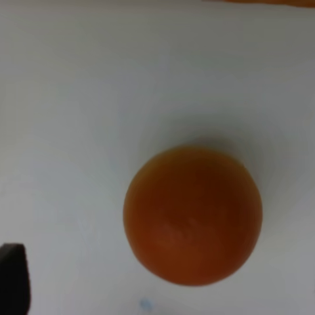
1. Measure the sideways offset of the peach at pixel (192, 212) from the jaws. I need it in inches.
Right by 0.4 inches
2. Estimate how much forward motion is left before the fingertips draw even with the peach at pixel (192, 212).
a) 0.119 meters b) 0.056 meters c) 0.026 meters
b
